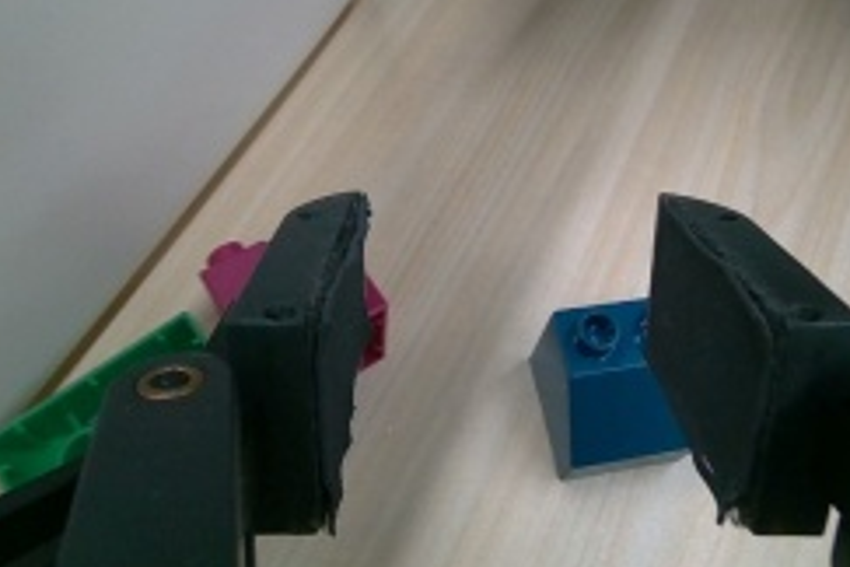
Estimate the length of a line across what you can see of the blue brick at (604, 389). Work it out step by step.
Physical size ≈ 3.8 cm
Edge pixels: (584, 304), (624, 467)
Size in the image = sqrt((624 - 584)^2 + (467 - 304)^2) = 168 px
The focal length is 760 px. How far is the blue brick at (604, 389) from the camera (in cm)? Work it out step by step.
Distance from the camera = focal length * physical size / size in the image = 760 * 3.8 / 168 = 17.2 cm
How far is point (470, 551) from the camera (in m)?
0.17
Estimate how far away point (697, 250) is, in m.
0.09
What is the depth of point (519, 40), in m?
0.25
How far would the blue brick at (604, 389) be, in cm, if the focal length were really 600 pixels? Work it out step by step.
Distance from the camera = focal length * physical size / size in the image = 600 * 3.8 / 168 = 13.6 cm
